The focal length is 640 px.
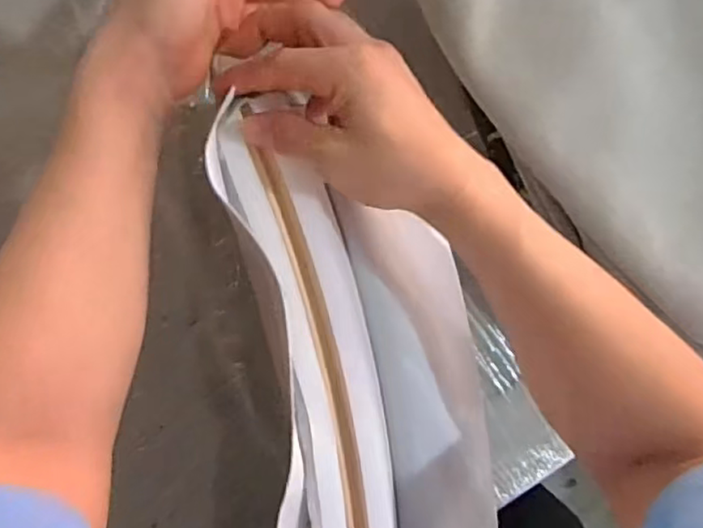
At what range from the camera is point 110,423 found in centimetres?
36.5

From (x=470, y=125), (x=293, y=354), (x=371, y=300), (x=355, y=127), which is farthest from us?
(x=470, y=125)

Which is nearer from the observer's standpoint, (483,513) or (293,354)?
(293,354)

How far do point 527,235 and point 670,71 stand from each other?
0.216 meters

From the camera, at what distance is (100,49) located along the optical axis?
33.9cm

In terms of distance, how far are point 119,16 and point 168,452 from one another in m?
0.433

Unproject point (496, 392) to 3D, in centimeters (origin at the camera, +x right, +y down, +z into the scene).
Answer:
(13.8, 12.3, 60.5)

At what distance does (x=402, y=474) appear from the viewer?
0.462m

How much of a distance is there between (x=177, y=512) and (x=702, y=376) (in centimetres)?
49.8

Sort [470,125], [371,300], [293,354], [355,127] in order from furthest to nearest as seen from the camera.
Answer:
[470,125]
[371,300]
[293,354]
[355,127]

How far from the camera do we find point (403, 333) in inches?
18.17

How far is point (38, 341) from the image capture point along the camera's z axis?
32.4 cm

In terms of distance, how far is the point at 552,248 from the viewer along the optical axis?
379 mm

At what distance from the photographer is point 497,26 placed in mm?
471

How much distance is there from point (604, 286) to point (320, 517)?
0.233 m

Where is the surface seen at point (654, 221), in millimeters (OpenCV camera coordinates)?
(221, -30, 477)

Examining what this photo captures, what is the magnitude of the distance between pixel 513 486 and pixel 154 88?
1.653ft

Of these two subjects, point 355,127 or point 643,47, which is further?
point 643,47

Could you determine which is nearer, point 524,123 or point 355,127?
point 355,127

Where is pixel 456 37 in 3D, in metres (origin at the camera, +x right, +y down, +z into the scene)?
(0.075, -0.162, 0.476)

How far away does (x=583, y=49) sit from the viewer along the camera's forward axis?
0.481m

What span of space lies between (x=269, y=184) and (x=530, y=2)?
0.233m

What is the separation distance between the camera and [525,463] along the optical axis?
63.6 cm
